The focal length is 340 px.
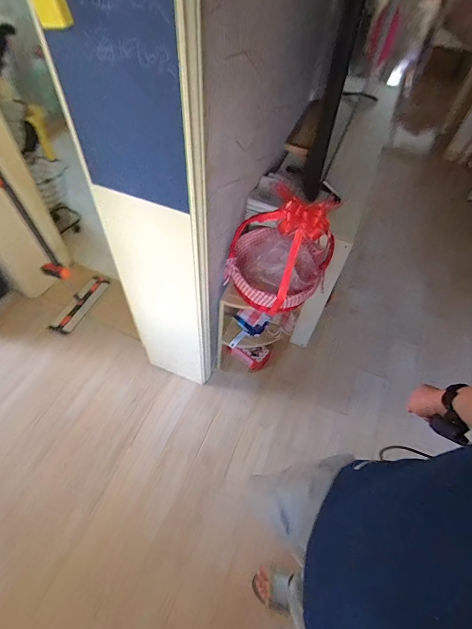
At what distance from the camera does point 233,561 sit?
4.677 feet

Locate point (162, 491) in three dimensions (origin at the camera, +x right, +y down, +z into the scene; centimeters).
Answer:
(-32.7, 78.7, 153.2)

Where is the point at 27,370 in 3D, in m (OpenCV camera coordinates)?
(-1.169, 0.314, 1.931)

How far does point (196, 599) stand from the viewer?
135.0 centimetres

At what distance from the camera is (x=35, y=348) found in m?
1.94

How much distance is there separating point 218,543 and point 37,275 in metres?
1.59

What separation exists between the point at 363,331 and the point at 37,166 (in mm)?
2117

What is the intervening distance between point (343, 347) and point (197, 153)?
1.41 meters

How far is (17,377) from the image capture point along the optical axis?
1929mm

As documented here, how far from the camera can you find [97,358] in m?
2.04

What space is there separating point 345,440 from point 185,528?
0.84m

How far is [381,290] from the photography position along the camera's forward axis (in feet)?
6.24

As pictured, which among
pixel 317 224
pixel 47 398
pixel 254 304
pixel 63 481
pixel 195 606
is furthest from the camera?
pixel 47 398

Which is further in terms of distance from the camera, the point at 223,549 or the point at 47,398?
the point at 47,398

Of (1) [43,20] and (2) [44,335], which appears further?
(2) [44,335]

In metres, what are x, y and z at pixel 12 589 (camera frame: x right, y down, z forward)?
(-0.831, 1.022, 1.280)

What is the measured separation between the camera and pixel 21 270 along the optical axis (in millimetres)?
1815

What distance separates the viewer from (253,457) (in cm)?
160.1

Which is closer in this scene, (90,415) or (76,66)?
(76,66)

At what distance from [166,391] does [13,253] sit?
1.05 meters

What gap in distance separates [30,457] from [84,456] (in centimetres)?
26.5

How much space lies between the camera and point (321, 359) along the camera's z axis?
1.85 metres

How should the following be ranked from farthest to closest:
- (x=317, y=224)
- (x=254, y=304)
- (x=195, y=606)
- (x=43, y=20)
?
1. (x=195, y=606)
2. (x=254, y=304)
3. (x=317, y=224)
4. (x=43, y=20)
